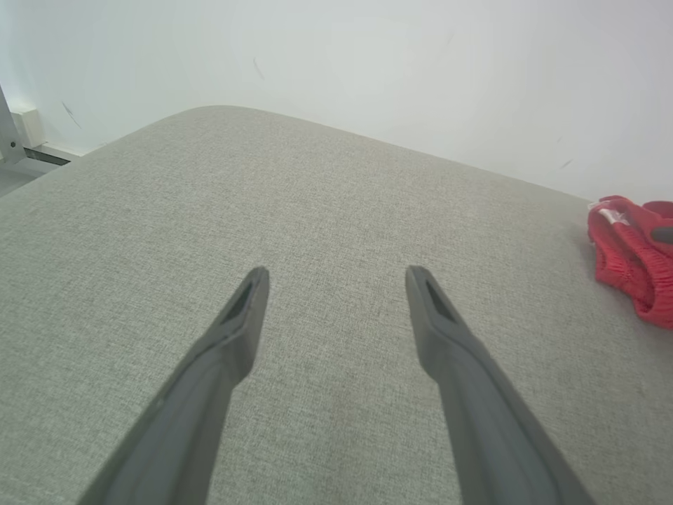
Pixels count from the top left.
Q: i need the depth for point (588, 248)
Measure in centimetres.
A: 32.2 cm.
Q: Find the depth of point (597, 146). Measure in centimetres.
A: 58.2 cm.
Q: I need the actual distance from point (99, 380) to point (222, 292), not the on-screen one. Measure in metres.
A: 0.082 m.
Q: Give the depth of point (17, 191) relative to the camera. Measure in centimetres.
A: 28.2 cm.
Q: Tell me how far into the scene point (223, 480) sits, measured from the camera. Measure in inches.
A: 6.1 in.
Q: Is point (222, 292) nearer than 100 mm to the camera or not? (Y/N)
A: N.
